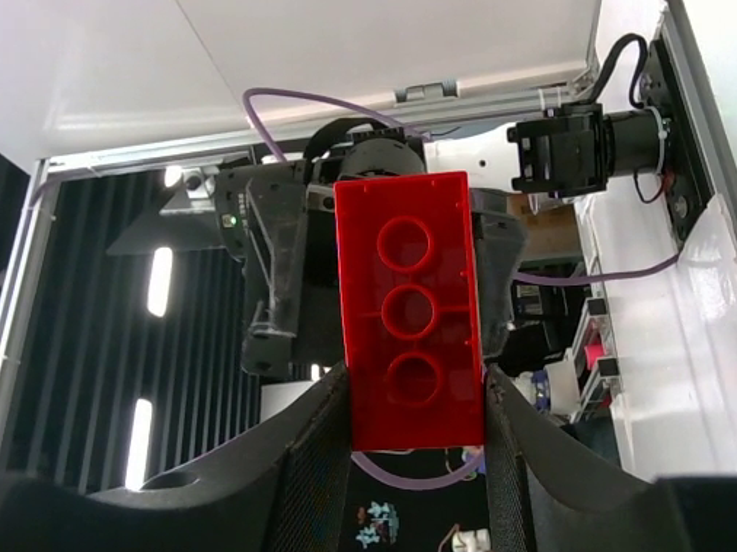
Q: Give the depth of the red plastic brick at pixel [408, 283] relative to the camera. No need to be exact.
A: 5 inches
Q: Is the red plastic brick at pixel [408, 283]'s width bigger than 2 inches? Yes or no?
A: No
